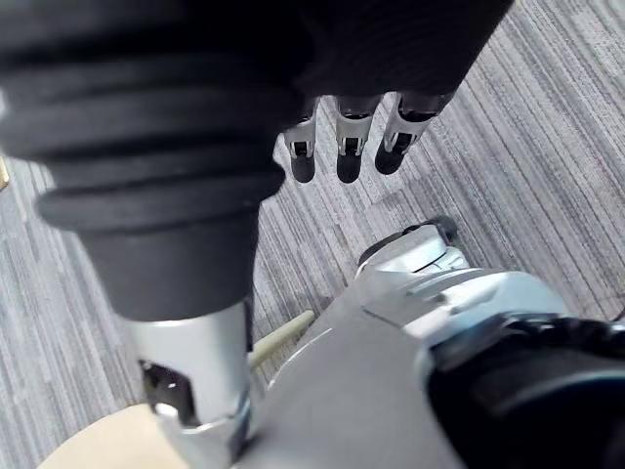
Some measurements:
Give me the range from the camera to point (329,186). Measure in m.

0.641 metres

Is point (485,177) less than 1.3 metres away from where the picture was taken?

yes

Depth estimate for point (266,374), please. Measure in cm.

64.9 centimetres

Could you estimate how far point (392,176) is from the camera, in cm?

59.9 centimetres

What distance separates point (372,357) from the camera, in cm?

10.7 centimetres

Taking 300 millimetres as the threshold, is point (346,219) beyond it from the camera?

yes

